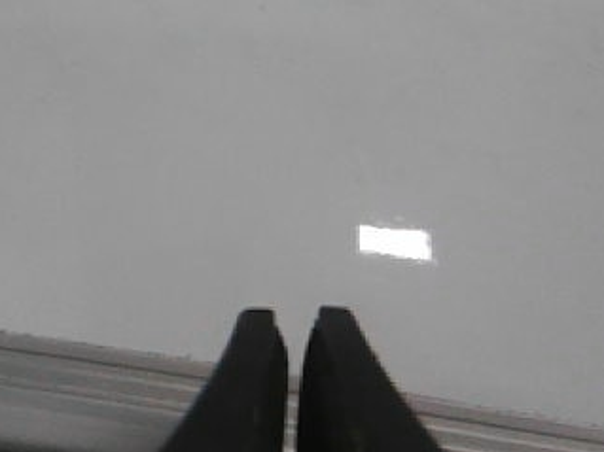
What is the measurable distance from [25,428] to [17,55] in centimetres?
6.6

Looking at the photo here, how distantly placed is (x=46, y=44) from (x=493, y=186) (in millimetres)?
85

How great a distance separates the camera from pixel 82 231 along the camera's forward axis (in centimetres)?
16.5

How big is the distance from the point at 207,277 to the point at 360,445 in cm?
8.1

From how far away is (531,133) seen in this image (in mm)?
166

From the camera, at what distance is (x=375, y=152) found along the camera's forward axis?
16.6 cm

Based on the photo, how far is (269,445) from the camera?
0.085 metres

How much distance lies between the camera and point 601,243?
164 mm

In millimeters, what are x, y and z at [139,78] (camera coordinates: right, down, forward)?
(-30, -27, 169)

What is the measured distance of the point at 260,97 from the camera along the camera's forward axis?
168 mm

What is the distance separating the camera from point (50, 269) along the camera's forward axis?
0.535 ft

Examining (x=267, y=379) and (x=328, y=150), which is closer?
(x=267, y=379)

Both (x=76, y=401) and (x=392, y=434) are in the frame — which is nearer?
(x=392, y=434)

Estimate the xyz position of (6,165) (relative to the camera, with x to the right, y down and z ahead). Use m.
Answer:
(-0.053, -0.011, 0.169)

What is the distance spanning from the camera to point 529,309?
0.161m

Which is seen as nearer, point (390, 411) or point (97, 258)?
point (390, 411)

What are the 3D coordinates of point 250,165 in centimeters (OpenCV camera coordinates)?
(-0.9, -1.1, 16.6)

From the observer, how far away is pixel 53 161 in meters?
0.168

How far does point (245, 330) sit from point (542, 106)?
0.084 metres

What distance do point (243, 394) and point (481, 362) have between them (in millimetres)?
75

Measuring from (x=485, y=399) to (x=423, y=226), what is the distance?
0.030 meters
